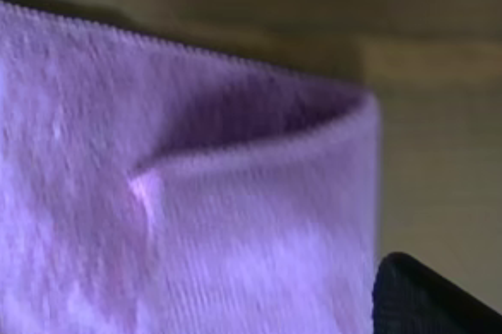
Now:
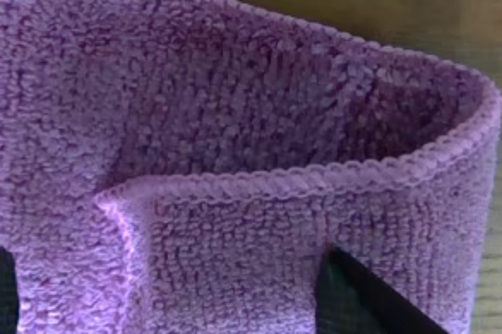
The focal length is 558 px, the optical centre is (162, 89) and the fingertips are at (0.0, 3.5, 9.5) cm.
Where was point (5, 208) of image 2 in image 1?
[73, 189]
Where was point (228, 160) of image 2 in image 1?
[209, 148]
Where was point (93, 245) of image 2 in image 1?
[126, 212]
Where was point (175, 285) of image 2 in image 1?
[177, 224]
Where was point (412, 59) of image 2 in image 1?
[320, 82]
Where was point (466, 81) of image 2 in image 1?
[352, 94]
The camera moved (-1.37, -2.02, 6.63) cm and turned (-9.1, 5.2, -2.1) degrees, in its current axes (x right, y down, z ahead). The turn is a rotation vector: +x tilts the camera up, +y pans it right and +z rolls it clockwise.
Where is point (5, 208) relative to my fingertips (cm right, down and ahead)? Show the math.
Same point in image 1: (73, 189)
Lens distortion: small
With the camera's turn undone = (73, 189) rotated by (9.1, -5.2, 2.1) degrees = (20, 96)
Disparity in y = 96 − 208 = -112 px
Pixels from centre = 96 − 89 = 7 px
Depth = (focal length × move down − pixels from centre × move ahead) ÷ disparity = (558 × (-2.02) − 7 × 6.63) ÷ (-112) = (-1127.16 − 46.41) ÷ (-112) = -1173.57 ÷ (-112) = 10.5 cm
Right of the camera = (x − centre x) × depth ÷ focal length = (5 − 162) × 10.5 ÷ 558 = -3.0 cm
Down from the camera = (y − centre y) × depth ÷ focal length = (208 − 89) × 10.5 ÷ 558 = 2.2 cm
From the fingertips = (right, down, depth) − fingertips = (-3.0, 2.2, 10.5) − (0.0, 3.5, 9.5) = (-3.0, -1.3, 1.0) cm
Between the fingers? maybe
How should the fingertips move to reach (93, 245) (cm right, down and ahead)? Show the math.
Same point in image 1: (126, 212)
Lens distortion: small
With the camera's turn undone = (126, 212) rotated by (9.1, -5.2, 2.1) degrees = (73, 120)
Disparity in y = 120 − 245 = -125 px
Pixels from centre = 120 − 89 = 31 px
Depth = (focal length × move down − pixels from centre × move ahead) ÷ disparity = (558 × (-2.02) − 31 × 6.63) ÷ (-125) = (-1127.16 − 205.53) ÷ (-125) = -1332.69 ÷ (-125) = 10.7 cm
Right of the camera = (x − centre x) × depth ÷ focal length = (93 − 162) × 10.7 ÷ 558 = -1.3 cm
Down from the camera = (y − centre y) × depth ÷ focal length = (245 − 89) × 10.7 ÷ 558 = 3.0 cm
From the fingertips = (right, down, depth) − fingertips = (-1.3, 3.0, 10.7) − (0.0, 3.5, 9.5) = (-1.3, -0.5, 1.2) cm
Between the fingers? maybe
